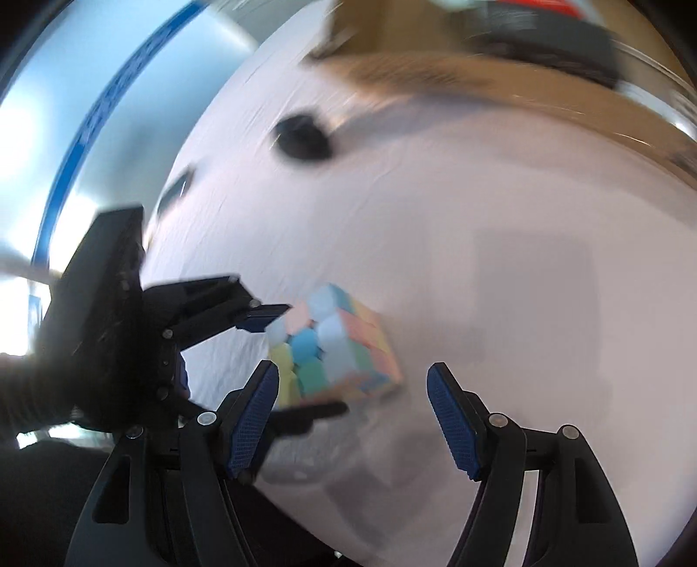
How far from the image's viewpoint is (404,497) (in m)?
0.144

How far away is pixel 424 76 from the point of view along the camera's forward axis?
159mm

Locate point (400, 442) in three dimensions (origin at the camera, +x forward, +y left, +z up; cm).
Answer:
(15.6, -3.4, -9.6)

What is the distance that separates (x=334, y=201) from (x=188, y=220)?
28.4 cm

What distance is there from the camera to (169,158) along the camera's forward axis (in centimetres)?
111.4

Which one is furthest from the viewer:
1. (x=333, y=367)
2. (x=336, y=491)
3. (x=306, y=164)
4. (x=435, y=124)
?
(x=306, y=164)

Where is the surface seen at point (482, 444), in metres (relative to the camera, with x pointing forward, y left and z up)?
(0.064, -0.039, -0.044)

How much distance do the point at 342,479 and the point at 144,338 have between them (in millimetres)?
165

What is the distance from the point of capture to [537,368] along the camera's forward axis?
0.127m

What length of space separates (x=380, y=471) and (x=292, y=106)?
42.3 cm

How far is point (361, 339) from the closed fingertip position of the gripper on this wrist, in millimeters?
16

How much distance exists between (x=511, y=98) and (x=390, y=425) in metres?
0.268

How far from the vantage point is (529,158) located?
0.149m

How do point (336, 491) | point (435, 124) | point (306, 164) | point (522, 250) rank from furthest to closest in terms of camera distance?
point (306, 164) > point (435, 124) > point (336, 491) > point (522, 250)

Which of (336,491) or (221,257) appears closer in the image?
(336,491)

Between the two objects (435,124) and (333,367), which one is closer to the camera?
(333,367)

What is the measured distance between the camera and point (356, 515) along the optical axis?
154 mm

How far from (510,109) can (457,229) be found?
0.437 feet

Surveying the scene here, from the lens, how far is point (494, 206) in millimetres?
158

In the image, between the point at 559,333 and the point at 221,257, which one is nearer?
the point at 559,333

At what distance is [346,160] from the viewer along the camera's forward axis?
0.748 feet

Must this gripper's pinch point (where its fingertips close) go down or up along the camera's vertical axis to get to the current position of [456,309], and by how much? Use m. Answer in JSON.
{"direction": "up", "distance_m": 0.027}

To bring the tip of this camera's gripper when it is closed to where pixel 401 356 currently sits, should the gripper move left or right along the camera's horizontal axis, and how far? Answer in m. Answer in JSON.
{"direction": "right", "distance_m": 0.033}

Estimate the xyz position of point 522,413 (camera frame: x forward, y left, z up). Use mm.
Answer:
(125, -102, -70)

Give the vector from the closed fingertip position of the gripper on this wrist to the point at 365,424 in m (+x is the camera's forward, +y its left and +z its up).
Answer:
(0.041, -0.010, -0.052)

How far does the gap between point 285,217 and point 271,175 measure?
0.072 meters

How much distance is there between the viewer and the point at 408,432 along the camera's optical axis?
0.509ft
